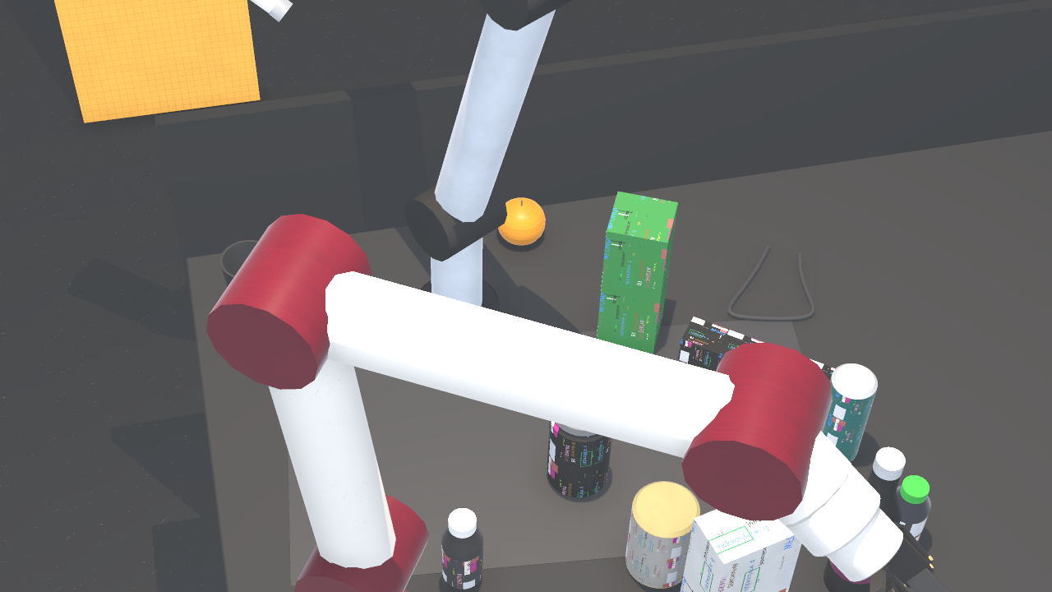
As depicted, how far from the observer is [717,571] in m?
1.600

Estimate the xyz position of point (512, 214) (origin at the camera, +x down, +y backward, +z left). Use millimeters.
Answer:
(-108, -2063, 18)

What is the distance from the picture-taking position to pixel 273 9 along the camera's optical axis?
79.69 inches

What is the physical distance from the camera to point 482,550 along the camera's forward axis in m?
1.696

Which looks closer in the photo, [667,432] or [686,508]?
[667,432]

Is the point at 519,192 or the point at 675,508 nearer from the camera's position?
the point at 675,508

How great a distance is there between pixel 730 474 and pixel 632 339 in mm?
721

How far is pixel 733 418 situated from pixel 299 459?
15.88 inches

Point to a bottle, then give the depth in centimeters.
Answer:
[462, 552], 167.4 centimeters

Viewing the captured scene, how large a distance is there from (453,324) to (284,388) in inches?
6.09

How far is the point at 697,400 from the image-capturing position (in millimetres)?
1251

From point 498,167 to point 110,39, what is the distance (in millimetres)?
1874

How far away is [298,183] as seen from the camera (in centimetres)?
216.0

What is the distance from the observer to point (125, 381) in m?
3.021

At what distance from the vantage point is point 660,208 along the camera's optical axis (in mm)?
1861

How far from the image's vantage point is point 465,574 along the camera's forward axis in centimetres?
170.4

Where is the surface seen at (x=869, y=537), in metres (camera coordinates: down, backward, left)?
(0.195, -1.264, -0.278)
